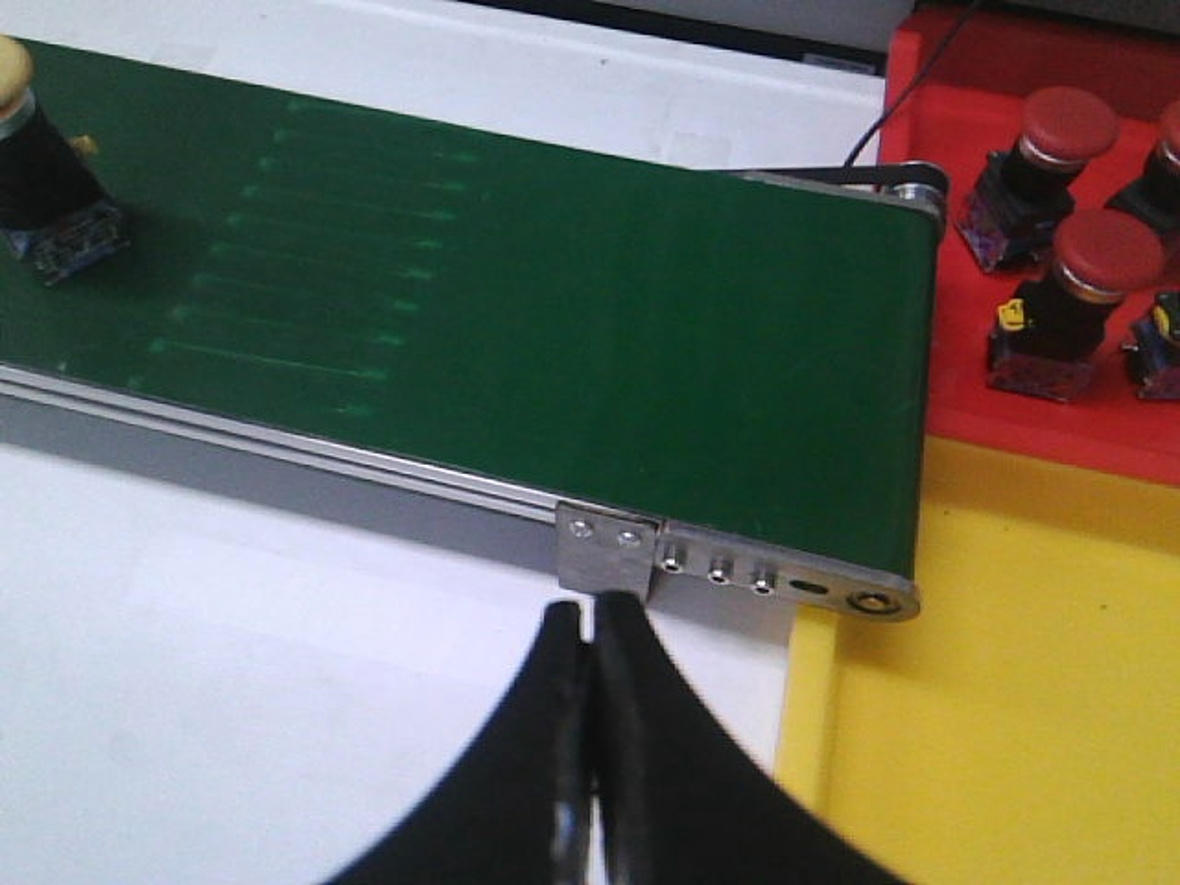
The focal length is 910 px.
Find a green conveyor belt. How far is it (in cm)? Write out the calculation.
Pixel: (620, 332)
Endpoints: (133, 246), (923, 394)
Span in pixels = √((923 - 133)² + (394 - 246)²) = 804 px
Physical span ≈ 28.4 cm
Depth = focal length × physical span / span in pixels = 910 × 28.4 / 804 = 32.1 cm
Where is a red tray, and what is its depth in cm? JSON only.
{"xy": [961, 115], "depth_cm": 47.5}
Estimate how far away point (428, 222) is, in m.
0.34
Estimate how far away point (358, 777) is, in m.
0.31
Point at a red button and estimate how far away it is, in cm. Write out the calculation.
Pixel: (1072, 124)
Endpoints: (1024, 124), (1118, 124)
Span in pixels = 1118 - 1024 = 94 px
Physical span ≈ 3.6 cm
Depth = focal length × physical span / span in pixels = 910 × 3.6 / 94 = 34.9 cm
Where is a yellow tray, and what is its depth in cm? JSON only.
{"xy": [989, 738], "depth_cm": 31.3}
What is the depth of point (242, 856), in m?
0.29
